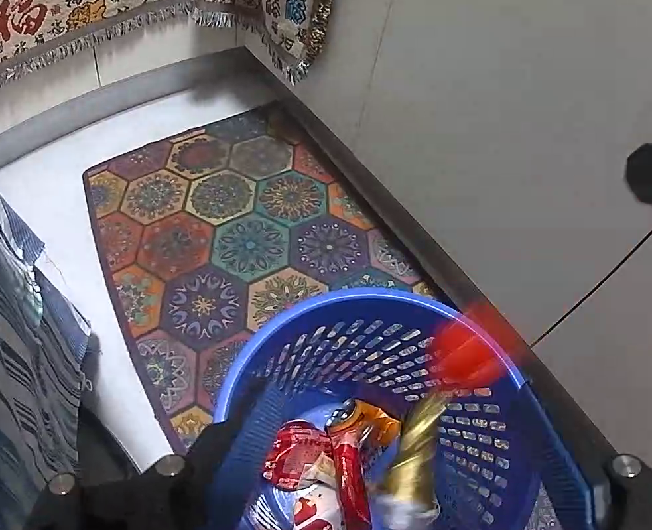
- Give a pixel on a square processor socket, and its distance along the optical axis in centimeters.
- I can't tell, because I don't see any square processor socket.
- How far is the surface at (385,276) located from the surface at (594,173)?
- 38.7 cm
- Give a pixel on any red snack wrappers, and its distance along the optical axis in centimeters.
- (351,484), 41.8 cm
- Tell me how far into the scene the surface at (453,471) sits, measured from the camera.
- 38.6 cm
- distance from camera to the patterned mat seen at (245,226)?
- 67.9 cm
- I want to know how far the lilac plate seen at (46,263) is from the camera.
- I don't see a lilac plate.
